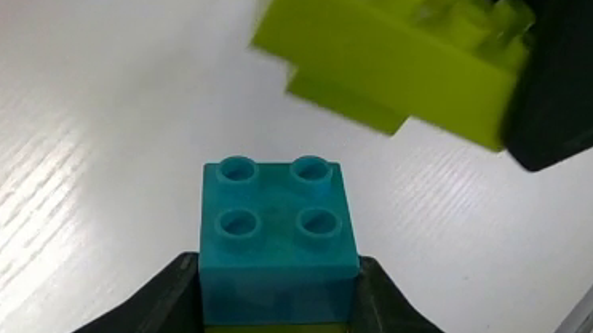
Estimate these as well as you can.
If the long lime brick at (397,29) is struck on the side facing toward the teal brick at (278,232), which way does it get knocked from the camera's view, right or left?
right
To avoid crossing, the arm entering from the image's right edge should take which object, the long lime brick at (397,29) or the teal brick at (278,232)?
the long lime brick
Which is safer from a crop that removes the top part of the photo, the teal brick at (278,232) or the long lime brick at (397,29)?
the teal brick
